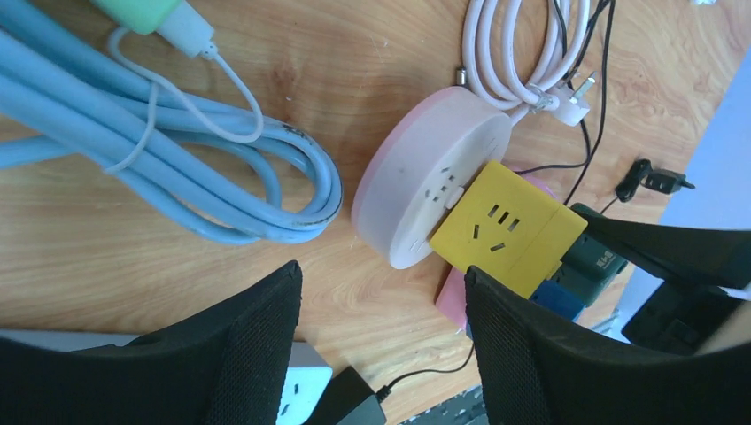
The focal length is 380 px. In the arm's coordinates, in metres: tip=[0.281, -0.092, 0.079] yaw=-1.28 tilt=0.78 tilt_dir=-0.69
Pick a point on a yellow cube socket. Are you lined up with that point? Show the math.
Yellow cube socket: at (509, 230)
Spot straight below the gripper: (325, 223)
Offset right in the picture ≈ 0.080 m
Offset up in the picture ≈ -0.010 m
Picture right, in the arm's axes = (cos(yaw), sin(yaw)) = (cos(-1.28), sin(-1.28)) = (0.287, -0.958)
Picture up, in the arm's axes = (-sin(yaw), cos(yaw)) = (0.958, 0.287)
Move = offset right · picture right + offset up · picture up = 0.080 · (0.287, -0.958) + (-0.010) · (0.958, 0.287) = (0.013, -0.080) m
New position = tip + move = (0.281, -0.092) + (0.013, -0.080) = (0.294, -0.172) m
Length of the move = √(0.013² + (-0.080)²) = 0.081 m
Lined up (within 0.02 m)? 0.081 ≥ 0.02, so no
